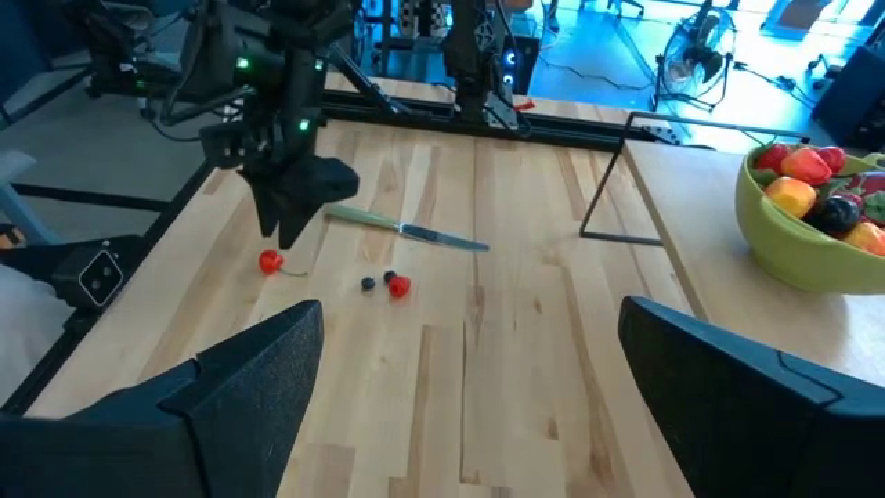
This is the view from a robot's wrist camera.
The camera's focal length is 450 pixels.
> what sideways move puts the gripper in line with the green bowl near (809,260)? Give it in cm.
Right by 23.8 cm
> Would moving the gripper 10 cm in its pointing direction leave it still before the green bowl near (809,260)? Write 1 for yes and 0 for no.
1
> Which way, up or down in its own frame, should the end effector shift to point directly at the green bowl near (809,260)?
Down
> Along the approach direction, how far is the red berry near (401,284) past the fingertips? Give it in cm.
35.0 cm
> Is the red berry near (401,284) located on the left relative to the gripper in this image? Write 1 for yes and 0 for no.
1
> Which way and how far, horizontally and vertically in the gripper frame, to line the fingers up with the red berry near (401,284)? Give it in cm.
Left by 5.3 cm / down by 15.3 cm
